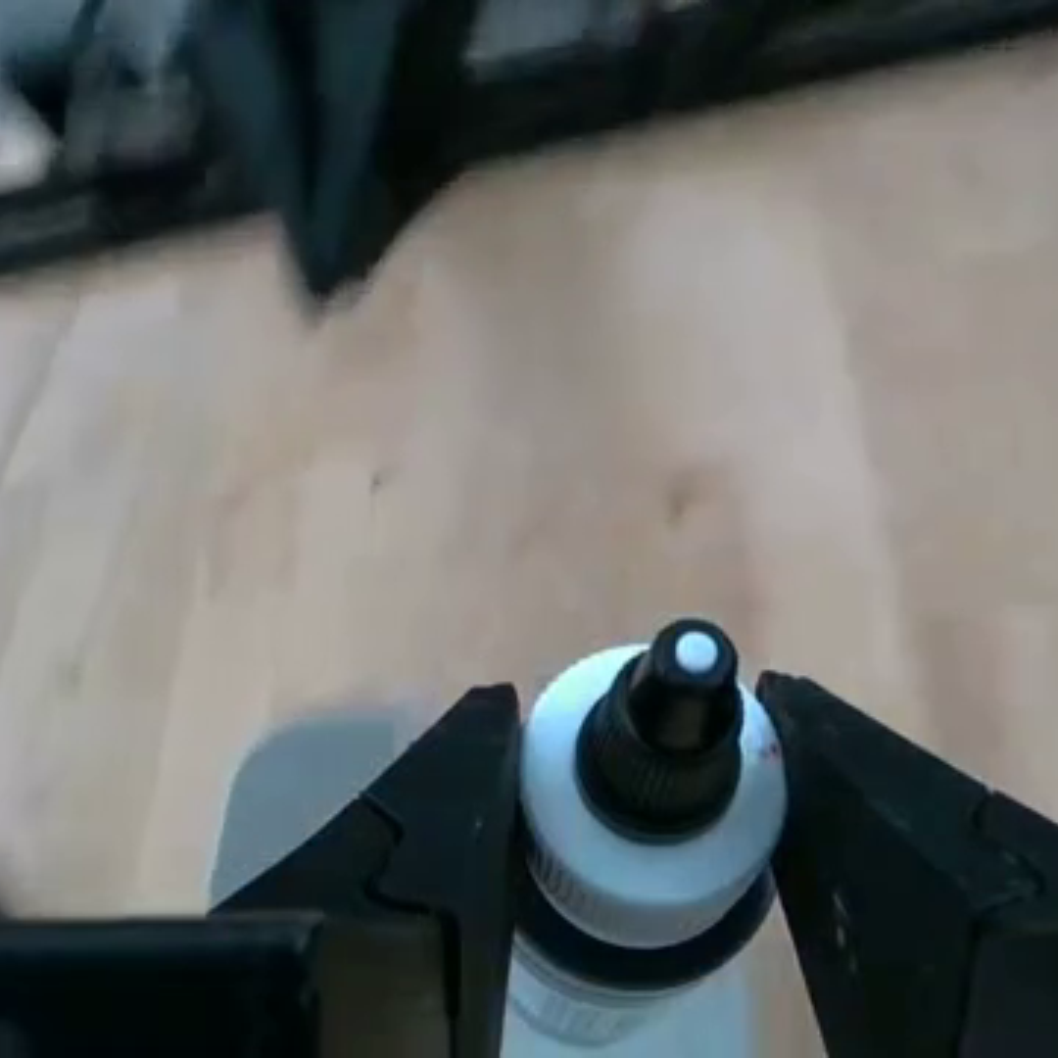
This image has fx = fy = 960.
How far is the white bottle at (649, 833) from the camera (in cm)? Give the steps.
Physical size: about 2.3 cm
Edges: (529, 827), (776, 840)
Size in pixels = sqrt((776 - 529)^2 + (840 - 827)^2) = 247 px
Depth = focal length * physical size / size in pixels = 960 * 2.3 / 247 = 8.9 cm
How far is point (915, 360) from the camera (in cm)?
36.9
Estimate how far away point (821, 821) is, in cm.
8.5
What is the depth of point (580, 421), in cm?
39.8
